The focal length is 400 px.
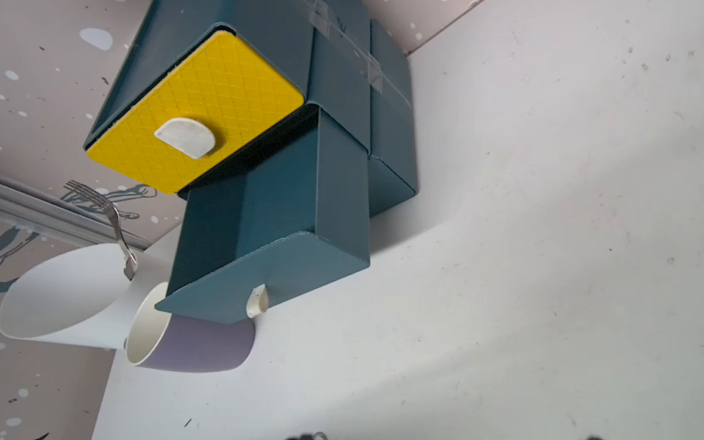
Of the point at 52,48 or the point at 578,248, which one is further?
the point at 52,48

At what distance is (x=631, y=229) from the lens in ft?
0.829

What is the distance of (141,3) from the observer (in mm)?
571

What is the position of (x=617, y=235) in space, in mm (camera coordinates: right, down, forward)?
(195, 10, 259)

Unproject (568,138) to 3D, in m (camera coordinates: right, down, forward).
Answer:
(0.190, -0.068, 0.320)

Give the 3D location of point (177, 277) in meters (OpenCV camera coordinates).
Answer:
(-0.148, 0.048, 0.391)

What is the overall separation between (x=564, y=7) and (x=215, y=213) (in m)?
0.414

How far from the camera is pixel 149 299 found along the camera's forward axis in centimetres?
49.3

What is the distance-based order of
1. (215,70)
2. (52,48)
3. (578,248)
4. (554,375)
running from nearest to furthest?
(554,375)
(578,248)
(215,70)
(52,48)

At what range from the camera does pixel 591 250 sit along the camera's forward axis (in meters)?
0.268

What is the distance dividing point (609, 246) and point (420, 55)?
35.8 cm

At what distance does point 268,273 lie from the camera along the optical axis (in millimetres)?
326

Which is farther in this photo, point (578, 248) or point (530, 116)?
point (530, 116)

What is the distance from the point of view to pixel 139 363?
43.8 centimetres

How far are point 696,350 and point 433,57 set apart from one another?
0.415 m

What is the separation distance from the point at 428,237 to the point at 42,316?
1.579 ft

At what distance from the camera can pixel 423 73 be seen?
1.641 feet

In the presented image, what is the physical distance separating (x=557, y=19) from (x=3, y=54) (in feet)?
2.273

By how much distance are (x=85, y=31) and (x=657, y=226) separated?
27.19 inches

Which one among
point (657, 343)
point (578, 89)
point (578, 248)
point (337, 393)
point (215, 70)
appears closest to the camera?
point (657, 343)

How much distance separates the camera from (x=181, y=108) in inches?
13.18

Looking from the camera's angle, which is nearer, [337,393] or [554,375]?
[554,375]

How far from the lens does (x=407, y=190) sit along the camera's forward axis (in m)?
0.408
